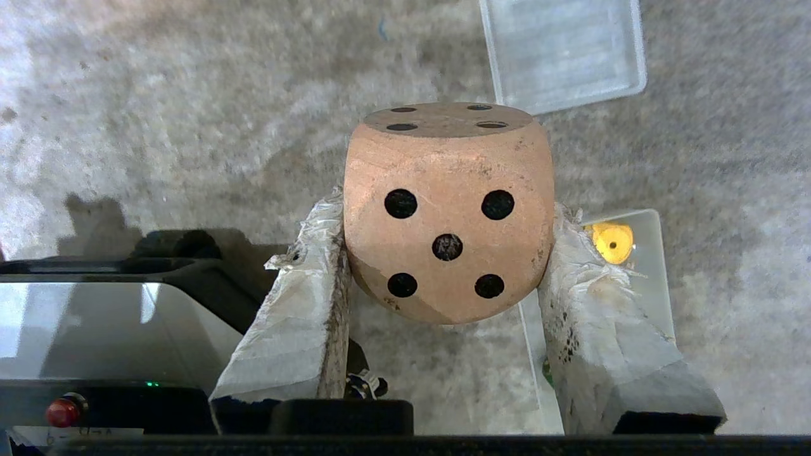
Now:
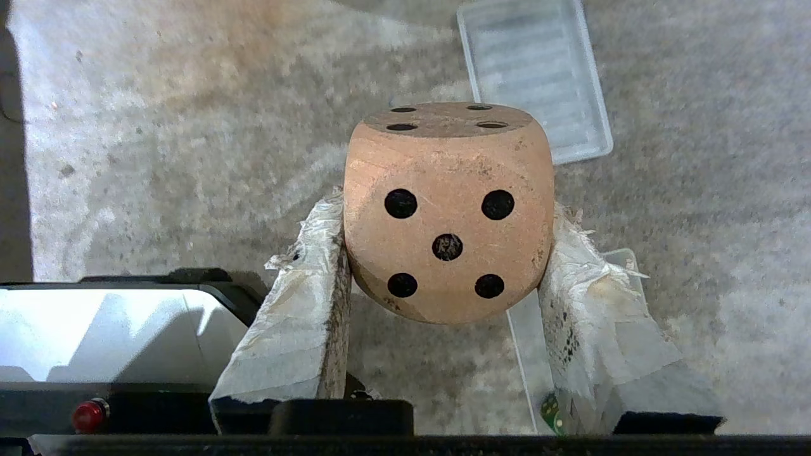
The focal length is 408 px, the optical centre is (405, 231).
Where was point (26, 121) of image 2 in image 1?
out of view
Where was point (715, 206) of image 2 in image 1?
[754, 153]
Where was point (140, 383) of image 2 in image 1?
[114, 380]
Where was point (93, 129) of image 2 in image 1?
[28, 63]
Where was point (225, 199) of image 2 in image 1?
[195, 147]
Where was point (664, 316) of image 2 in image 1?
[680, 273]
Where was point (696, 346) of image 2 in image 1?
[709, 303]
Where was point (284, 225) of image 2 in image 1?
[265, 177]
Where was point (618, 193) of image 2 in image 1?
[644, 138]
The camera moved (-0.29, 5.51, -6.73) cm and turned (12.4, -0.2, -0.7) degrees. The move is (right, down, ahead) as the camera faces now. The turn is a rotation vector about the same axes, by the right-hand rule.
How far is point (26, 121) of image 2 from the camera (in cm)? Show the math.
Same point in image 1: out of view, so can't triangulate
Depth by eye ≈ 68.1 cm
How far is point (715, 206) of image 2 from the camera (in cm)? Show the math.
Same point in image 1: (754, 153)
Lens distortion: small
Without the rotation = (754, 153) rotated by (-12.4, 0.2, 0.7) degrees = (751, 246)
Shift in y = 246 − 206 = 40 px
Pixels from centre = 246 − 231 = 15 px
Depth = (focal length × move down − pixels from centre × move ahead) / shift = (408 × 5.51 − 15 × (-6.73)) / 40 = (2248.08 − (-100.95)) / 40 = 2349.03 / 40 = 58.7 cm
